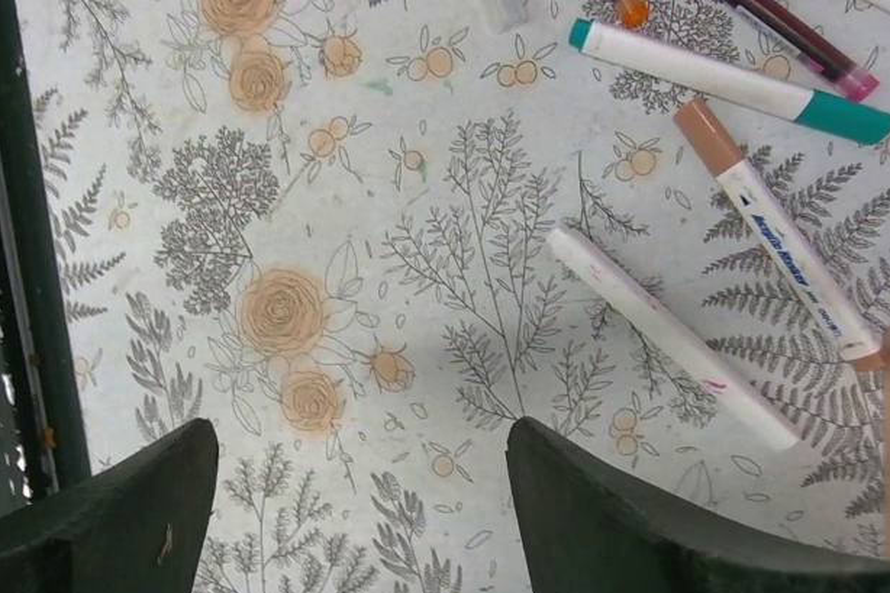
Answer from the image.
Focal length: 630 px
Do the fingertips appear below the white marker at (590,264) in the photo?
yes
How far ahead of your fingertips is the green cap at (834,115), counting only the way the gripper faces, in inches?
5.4 inches
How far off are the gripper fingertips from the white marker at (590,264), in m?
0.145 meters
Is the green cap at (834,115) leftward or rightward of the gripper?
right
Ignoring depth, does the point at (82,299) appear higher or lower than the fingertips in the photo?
higher
